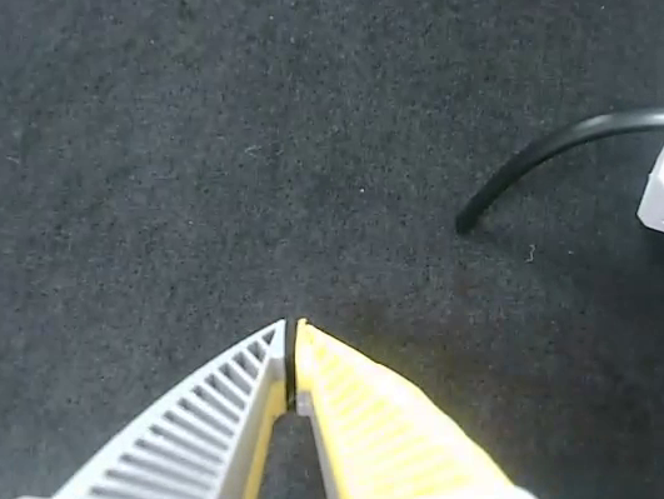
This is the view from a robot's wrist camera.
Operator: Work out how far the spot at (86, 189) is from the camera's viewpoint.
(1) 152 millimetres (2) 323 millimetres (3) 221 millimetres
Robot: 1
Operator: Work out how far the spot at (407, 447) is from the camera's viewpoint.
(1) 9 millimetres (2) 91 millimetres (3) 42 millimetres (4) 20 millimetres
Robot: 2
Operator: Work out how far the spot at (530, 285) is from the camera's viewpoint.
(1) 20 millimetres (2) 39 millimetres (3) 75 millimetres (4) 144 millimetres
Robot: 4
Operator: Work out how far the spot at (131, 463) is from the camera's viewpoint.
(1) 87 millimetres (2) 133 millimetres
Robot: 1
Operator: Work out how far the spot at (595, 285) is from the camera's viewpoint.
(1) 309 millimetres (2) 143 millimetres (3) 1446 millimetres (4) 669 millimetres
Robot: 2
Operator: Work out how far the spot at (51, 213) is from the camera's viewpoint.
(1) 79 millimetres (2) 41 millimetres (3) 151 millimetres
Robot: 3
Operator: How far does the spot at (442, 204) lie from the point of view of this shot?
(1) 148 millimetres (2) 303 millimetres (3) 72 millimetres
Robot: 1
Operator: Kindly provide the distance between the spot at (442, 204) and the spot at (51, 213).
(1) 103 millimetres (2) 67 millimetres
Robot: 1
